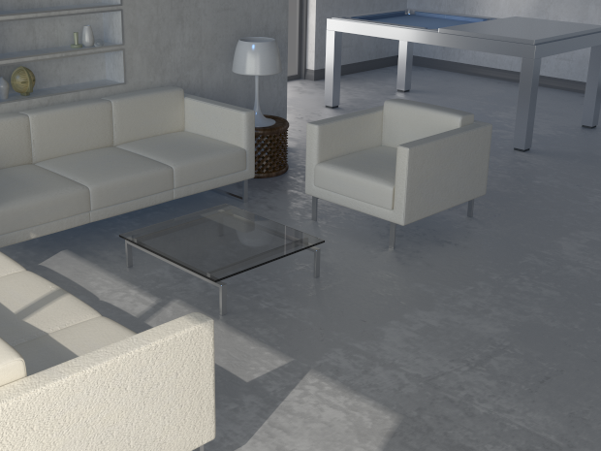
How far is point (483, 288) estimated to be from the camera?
4.34 m

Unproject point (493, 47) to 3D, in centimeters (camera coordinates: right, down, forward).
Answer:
(148, -137, 666)

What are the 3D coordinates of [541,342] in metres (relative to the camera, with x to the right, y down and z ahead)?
(1.05, 0.51, 3.83)

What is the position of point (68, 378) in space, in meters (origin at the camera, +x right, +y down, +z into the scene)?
(-0.63, 0.42, 2.32)

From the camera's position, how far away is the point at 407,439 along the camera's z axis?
3.12 m

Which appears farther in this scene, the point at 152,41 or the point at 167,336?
the point at 152,41

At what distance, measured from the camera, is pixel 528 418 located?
3.27m

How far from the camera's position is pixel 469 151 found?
196 inches

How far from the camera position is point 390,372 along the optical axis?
3.55 m

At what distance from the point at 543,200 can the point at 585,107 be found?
7.03 ft

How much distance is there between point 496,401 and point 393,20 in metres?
5.19

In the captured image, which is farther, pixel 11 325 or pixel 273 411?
pixel 273 411

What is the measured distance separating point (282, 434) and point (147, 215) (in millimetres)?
2411

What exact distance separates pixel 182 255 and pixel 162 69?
6.62 feet

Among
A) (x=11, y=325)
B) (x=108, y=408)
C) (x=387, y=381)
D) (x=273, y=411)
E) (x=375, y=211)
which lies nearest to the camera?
(x=108, y=408)

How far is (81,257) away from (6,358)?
2.35 metres

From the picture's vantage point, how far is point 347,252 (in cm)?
474

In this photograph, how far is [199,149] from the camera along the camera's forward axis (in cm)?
522

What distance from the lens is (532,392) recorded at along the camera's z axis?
345 cm

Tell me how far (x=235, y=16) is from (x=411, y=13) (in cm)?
289

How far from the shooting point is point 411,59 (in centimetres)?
866

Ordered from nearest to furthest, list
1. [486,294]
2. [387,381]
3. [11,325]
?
1. [11,325]
2. [387,381]
3. [486,294]

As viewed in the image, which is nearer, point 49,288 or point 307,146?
point 49,288
